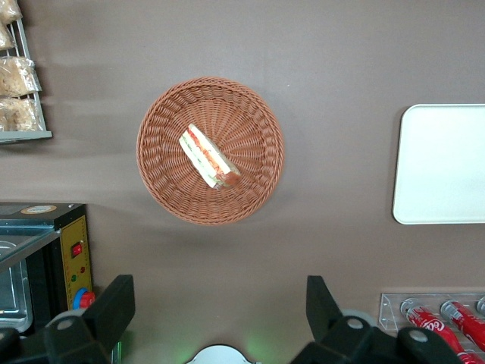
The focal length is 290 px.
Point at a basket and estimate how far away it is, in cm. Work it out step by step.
Location: (163, 199)
Edges: (158, 98), (263, 203)
Size in the image = √((263 − 158)² + (203 − 98)²) = 148 px
True size ≈ 29.1 cm
Depth = focal length × true size ÷ size in the image = 290 × 29.1 ÷ 148 = 57.0 cm
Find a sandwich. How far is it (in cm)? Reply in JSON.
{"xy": [210, 158], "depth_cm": 53.7}
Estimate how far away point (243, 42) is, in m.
0.591
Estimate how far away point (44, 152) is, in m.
0.627
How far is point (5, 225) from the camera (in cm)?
53.0
